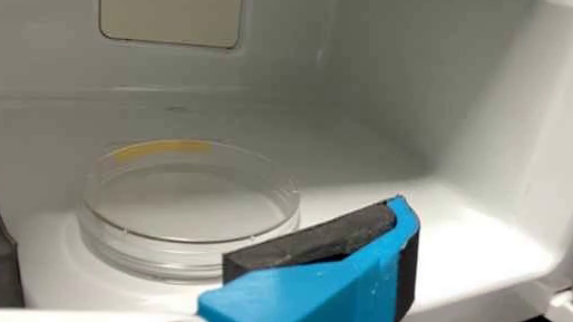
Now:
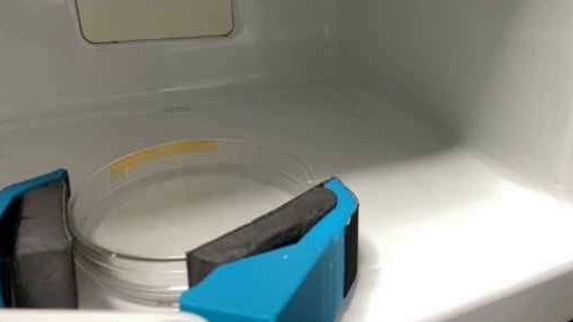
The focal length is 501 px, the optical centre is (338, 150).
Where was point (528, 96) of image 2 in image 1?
[496, 142]
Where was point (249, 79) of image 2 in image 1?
[242, 91]
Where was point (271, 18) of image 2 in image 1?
[272, 39]
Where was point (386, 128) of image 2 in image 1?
[368, 152]
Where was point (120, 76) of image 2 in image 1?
[126, 71]
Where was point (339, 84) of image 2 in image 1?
[325, 107]
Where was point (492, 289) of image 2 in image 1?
[458, 290]
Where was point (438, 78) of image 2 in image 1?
[420, 116]
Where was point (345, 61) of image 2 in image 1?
[331, 88]
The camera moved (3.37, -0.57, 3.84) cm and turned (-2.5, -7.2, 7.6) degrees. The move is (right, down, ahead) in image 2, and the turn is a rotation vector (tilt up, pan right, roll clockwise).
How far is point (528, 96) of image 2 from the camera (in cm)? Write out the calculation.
In image 1: (496, 142)
Lens distortion: small
Without the rotation = (496, 142) rotated by (2.5, 7.2, -7.6) degrees = (565, 93)
Parallax in x = 565 - 528 = 37 px
Pixels from centre = 565 - 338 = 227 px
Depth = (focal length * move right - pixels from centre * move ahead) / parallax = (501 * 3.37 - 227 * 3.84) / 37 = (1688.37 - 871.68) / 37 = 816.69 / 37 = 22.1 cm
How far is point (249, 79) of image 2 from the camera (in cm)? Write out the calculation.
In image 1: (242, 91)
Lens distortion: small
Without the rotation = (242, 91) rotated by (2.5, 7.2, -7.6) degrees = (297, 79)
Parallax in x = 297 - 249 = 48 px
Pixels from centre = 297 - 338 = -41 px
Depth = (focal length * move right - pixels from centre * move ahead) / parallax = (501 * 3.37 - (-41) * 3.84) / 48 = (1688.37 - (-157.44)) / 48 = 1845.81 / 48 = 38.5 cm
